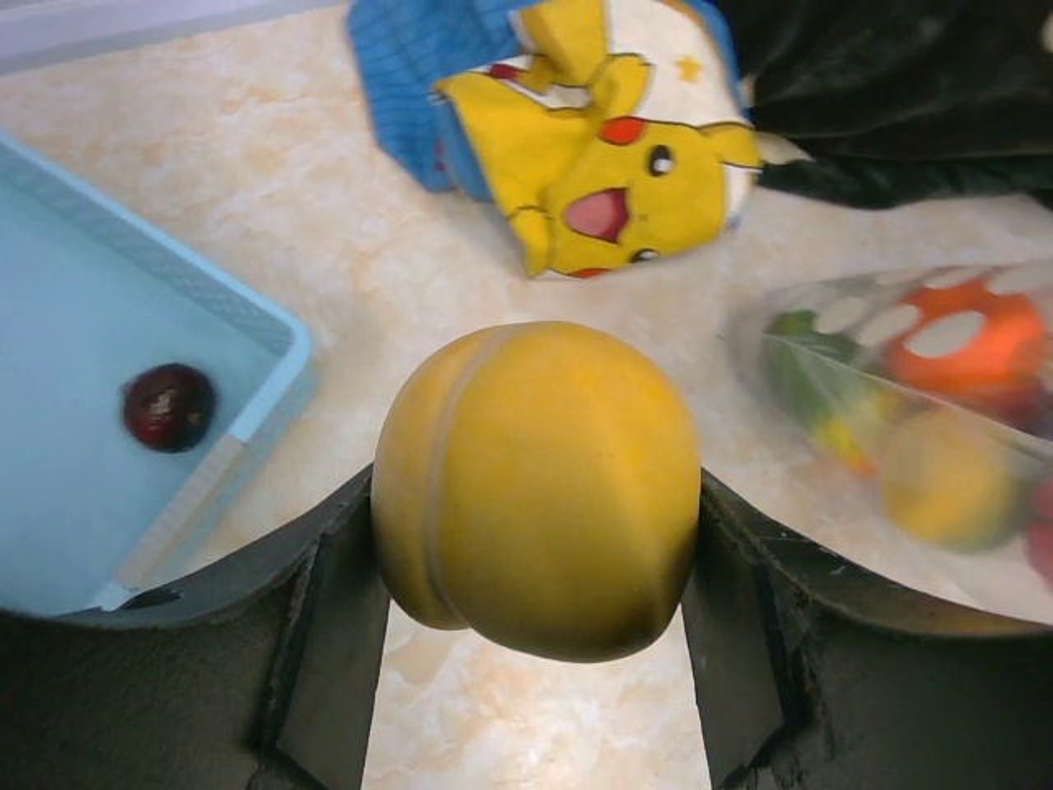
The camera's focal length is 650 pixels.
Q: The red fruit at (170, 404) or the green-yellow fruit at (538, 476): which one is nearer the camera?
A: green-yellow fruit
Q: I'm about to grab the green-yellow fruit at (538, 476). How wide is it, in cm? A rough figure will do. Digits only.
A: 6
